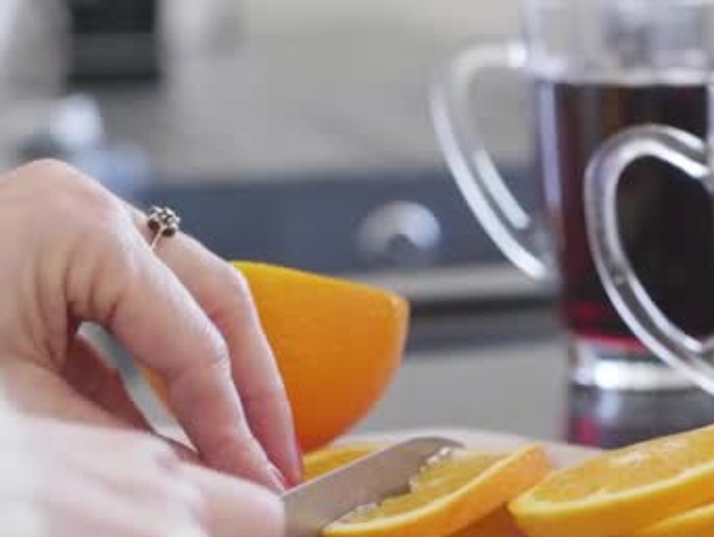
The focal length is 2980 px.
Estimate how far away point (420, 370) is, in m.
1.026
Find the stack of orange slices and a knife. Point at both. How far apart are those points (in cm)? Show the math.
Stack of orange slices: at (706, 506), depth ~ 72.2 cm
Knife: at (351, 492), depth ~ 77.0 cm
Gap across the image ~ 9.0 cm
Depth gap = 77.0 - 72.2 = 4.8 cm
Distance = sqrt(gap across the image**2 + depth gap**2) = sqrt(9.0**2 + 4.8**2) = 10.2 cm
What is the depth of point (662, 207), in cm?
94.6
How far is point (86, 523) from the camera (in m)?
0.599
